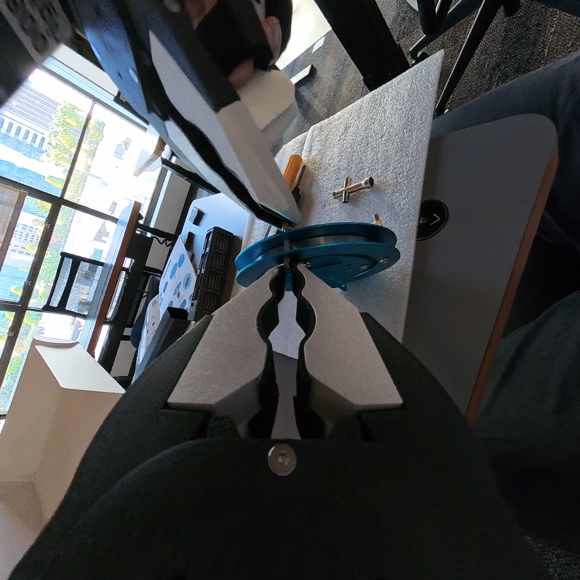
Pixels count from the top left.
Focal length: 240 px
Query: Which is farther away in this picture, the round black sticker at <433, 219> or the metal cross key at <353, 190>? Tell me briefly.
Result: It would be the metal cross key.
Query: Which is farther away in this picture, the blue disc at <317, 251> or the spot at <170, 380>? Tell me briefly.
Result: It would be the blue disc at <317, 251>.
Query: Which is farther away in this picture, the table at <489, 219> or the grey mat at <376, 150>? Tell me briefly.
Result: It would be the grey mat.
Query: Which is farther away in this picture, the spot at <573, 146> or the spot at <251, 410>? Tell me briefly.
Result: It would be the spot at <573, 146>.
Query: Which is farther away in this picture, the orange handle at <292, 171> or the spot at <571, 354>? Tell me briefly.
Result: It would be the orange handle at <292, 171>.
Query: Which is farther away in this picture, the spot at <135, 323> or the spot at <510, 440>? Tell me briefly.
Result: It would be the spot at <135, 323>.
